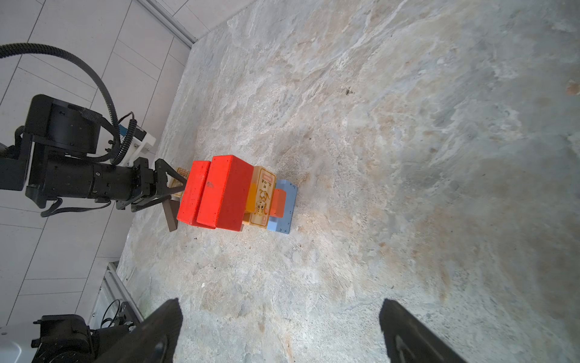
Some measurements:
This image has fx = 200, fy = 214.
Prompt: Let's figure out how wide the orange block near x=222, y=207 is. Answer in centimetres. Use a full sentence.
Response: The orange block near x=222, y=207 measures 3.8 centimeters across.

Prompt: Okay, the blue block near x=278, y=224 versus the orange block near x=222, y=207: which one's closer to the camera? Use a full sentence.
Response: For the blue block near x=278, y=224 versus the orange block near x=222, y=207, closer to the camera is the orange block.

